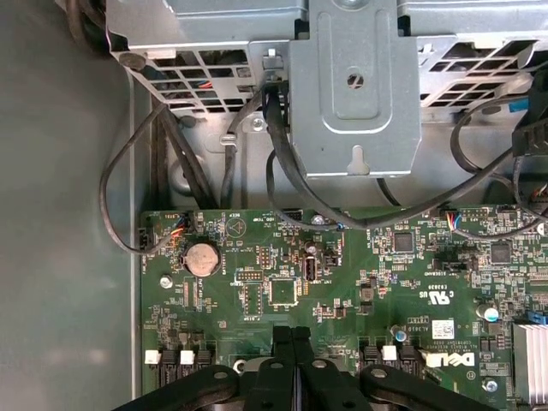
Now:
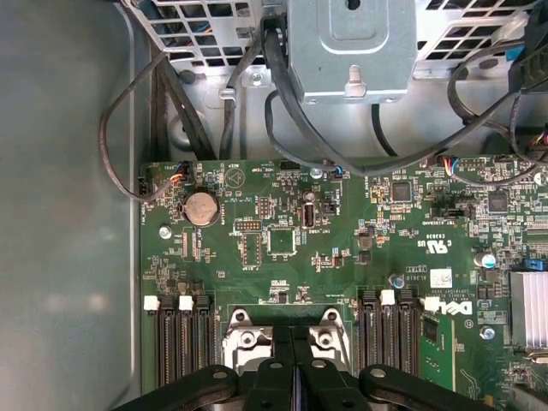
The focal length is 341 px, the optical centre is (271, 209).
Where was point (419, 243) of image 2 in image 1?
[421, 294]
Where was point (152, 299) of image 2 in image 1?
[153, 353]
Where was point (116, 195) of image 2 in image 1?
[116, 248]
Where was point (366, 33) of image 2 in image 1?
[370, 113]
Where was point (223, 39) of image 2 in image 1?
[224, 93]
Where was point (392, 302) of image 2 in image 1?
[394, 358]
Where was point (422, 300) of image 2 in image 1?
[424, 354]
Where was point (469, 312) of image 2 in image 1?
[471, 363]
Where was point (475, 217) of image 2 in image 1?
[478, 268]
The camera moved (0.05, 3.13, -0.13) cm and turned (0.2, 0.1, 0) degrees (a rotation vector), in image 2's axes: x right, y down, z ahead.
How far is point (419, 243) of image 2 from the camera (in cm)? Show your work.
Same point in image 1: (421, 294)
Lens distortion: small
Corrected for the turn = (421, 294) rotated by (-0.2, -0.1, 0) degrees = (420, 295)
Disparity in y = 295 - 243 = 52 px
Pixels from centre = 295 - 209 = 86 px
Depth = (focal length * move down - pixels from centre * move ahead) / disparity = (341 * 3.13 - 86 * (-0.13)) / 52 = (1067.33 - (-11.18)) / 52 = 1078.51 / 52 = 20.7 cm
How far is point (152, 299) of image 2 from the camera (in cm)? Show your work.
Same point in image 1: (153, 353)
Lens distortion: small
Corrected for the turn = (153, 353) rotated by (-0.2, -0.1, 0) degrees = (152, 354)
Disparity in y = 354 - 299 = 55 px
Pixels from centre = 354 - 209 = 145 px
Depth = (focal length * move down - pixels from centre * move ahead) / disparity = (341 * 3.13 - 145 * (-0.13)) / 55 = (1067.33 - (-18.85)) / 55 = 1086.18 / 55 = 19.7 cm
